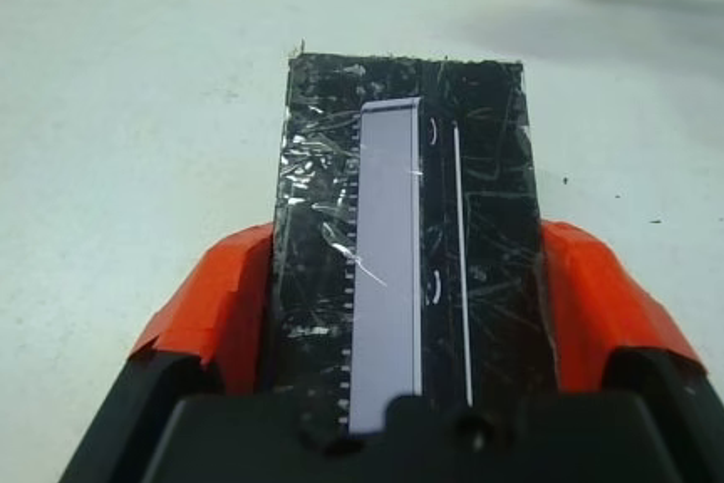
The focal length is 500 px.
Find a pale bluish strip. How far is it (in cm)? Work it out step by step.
Location: (393, 247)
Edges: (356, 264), (419, 264)
Span in the image = 419 - 356 = 63 px
Actual span ~ 1.4 cm
Depth = focal length * actual span / span in the image = 500 * 1.4 / 63 = 11.1 cm
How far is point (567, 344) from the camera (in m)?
0.104
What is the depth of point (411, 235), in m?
0.117
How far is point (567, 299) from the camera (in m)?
0.105
